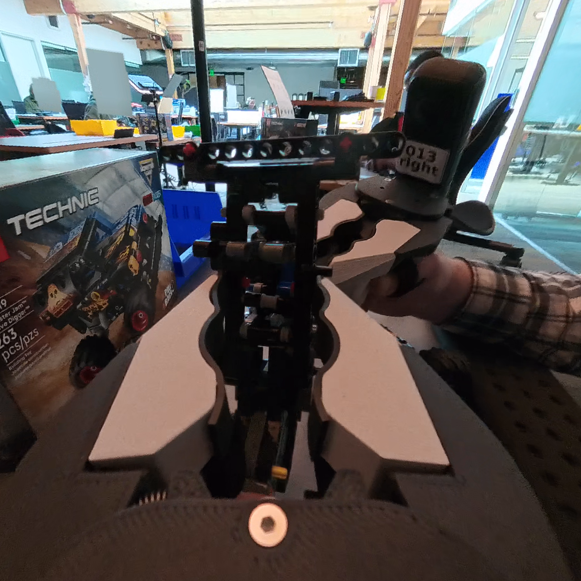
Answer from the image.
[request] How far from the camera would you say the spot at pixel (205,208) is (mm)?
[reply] 586 mm
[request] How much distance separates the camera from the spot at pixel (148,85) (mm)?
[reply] 2701 mm
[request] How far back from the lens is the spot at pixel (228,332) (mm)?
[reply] 142 mm
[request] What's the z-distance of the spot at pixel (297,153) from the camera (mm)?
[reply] 121 mm
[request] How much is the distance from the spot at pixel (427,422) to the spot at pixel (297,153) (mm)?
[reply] 100 mm
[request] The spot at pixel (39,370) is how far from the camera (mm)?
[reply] 189 mm
